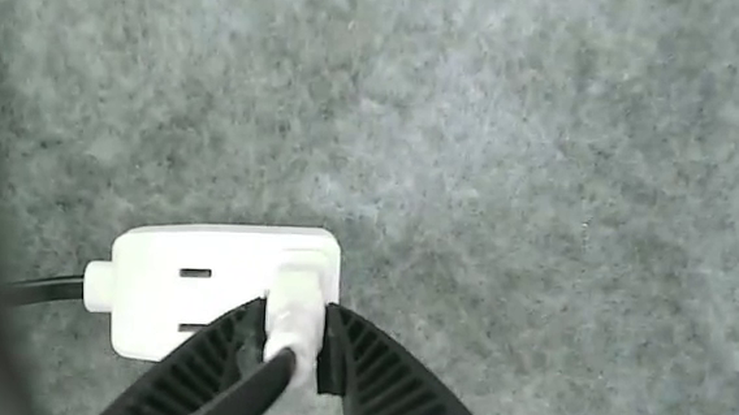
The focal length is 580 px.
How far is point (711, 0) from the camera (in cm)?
13.4
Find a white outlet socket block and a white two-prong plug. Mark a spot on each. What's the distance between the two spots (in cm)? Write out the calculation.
White outlet socket block: at (212, 289), depth ≈ 12.3 cm
White two-prong plug: at (297, 301), depth ≈ 11.7 cm
Gap in the image plane ≈ 1.8 cm
Depth gap = 12.3 - 11.7 = 0.6 cm
Distance = √(gap in the image plane² + depth gap²) = √(1.8² + 0.6²) = 1.9 cm
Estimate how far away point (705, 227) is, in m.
0.144
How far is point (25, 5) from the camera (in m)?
0.129
